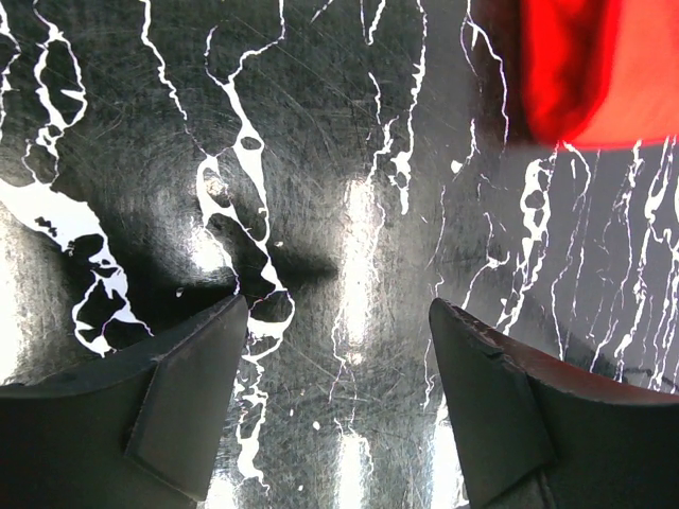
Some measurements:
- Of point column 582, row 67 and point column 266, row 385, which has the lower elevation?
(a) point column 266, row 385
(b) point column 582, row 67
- (a)
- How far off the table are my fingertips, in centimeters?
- 2 centimetres
